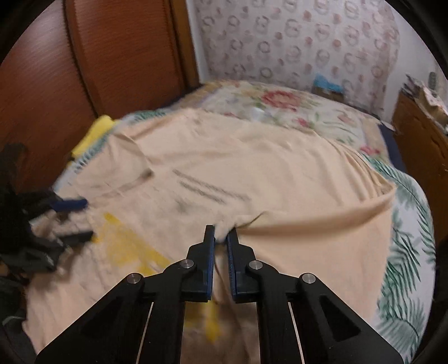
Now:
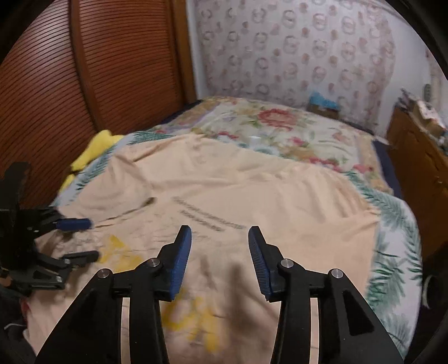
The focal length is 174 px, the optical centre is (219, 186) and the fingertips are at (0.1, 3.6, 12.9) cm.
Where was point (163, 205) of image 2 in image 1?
[161, 178]
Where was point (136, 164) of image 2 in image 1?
[134, 141]
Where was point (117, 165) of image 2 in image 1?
[115, 143]
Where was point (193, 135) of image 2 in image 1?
[194, 110]
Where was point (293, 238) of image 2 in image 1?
[301, 209]
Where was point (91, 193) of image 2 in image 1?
[89, 172]
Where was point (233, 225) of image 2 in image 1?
[236, 196]
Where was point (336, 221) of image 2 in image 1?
[348, 194]
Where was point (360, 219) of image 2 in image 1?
[373, 193]
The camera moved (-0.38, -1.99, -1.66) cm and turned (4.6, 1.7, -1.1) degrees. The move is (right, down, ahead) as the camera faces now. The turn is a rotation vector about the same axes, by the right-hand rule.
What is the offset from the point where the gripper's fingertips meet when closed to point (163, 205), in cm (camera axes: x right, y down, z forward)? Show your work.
Same point in image 1: (161, 178)
Lens distortion: too large to triangulate
Depth ≈ 21.9 cm
Right of the camera ≈ -7.3 cm
Down from the camera ≈ 2.5 cm
Offset = (right, down, depth) − fingertips = (-7.3, 2.5, 21.9) − (0.1, 3.6, 12.9) = (-7.4, -1.1, 9.0) cm
Between the fingers? no
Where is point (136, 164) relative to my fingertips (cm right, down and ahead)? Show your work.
Same point in image 1: (134, 141)
Lens distortion: too large to triangulate
Depth ≈ 26.5 cm
Right of the camera ≈ -13.9 cm
Down from the camera ≈ -3.6 cm
Offset = (right, down, depth) − fingertips = (-13.9, -3.6, 26.5) − (0.1, 3.6, 12.9) = (-14.0, -7.2, 13.6) cm
Between the fingers? no
